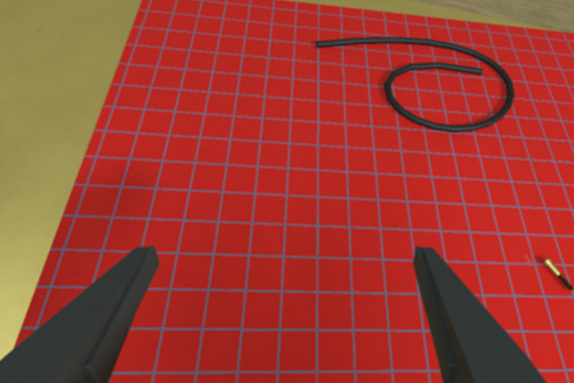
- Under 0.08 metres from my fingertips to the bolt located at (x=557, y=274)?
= no
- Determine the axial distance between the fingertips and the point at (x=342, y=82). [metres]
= 0.180
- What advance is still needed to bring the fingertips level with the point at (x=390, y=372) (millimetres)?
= 23
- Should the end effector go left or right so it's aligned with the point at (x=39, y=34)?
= left
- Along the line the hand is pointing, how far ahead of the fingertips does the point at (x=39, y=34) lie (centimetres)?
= 18.6
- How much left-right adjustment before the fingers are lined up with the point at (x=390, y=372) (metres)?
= right 0.040
